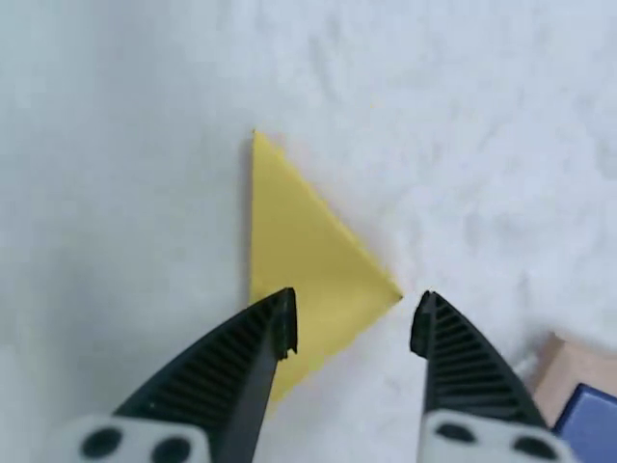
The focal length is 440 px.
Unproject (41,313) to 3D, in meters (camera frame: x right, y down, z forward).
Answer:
(-0.110, 0.038, 0.186)

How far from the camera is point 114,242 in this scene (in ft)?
0.58

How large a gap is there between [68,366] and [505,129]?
0.19m

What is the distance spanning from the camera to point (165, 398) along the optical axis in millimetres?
82

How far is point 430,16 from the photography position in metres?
0.13

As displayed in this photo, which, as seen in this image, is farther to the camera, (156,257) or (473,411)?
(156,257)

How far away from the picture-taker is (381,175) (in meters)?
0.14

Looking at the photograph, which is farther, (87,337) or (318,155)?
(87,337)

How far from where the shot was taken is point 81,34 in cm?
15.9

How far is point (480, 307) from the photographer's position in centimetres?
14.7

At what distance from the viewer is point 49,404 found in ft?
0.64

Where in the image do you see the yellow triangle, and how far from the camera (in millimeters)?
(309, 260), 147 millimeters

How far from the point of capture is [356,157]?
0.14 metres

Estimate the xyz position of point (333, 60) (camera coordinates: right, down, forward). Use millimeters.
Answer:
(10, -53, 142)

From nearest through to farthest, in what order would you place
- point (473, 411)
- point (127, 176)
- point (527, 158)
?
point (473, 411) → point (527, 158) → point (127, 176)

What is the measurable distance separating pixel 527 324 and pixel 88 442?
13.2 cm

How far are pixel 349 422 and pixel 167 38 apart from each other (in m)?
0.15

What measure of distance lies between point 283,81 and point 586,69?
0.09m
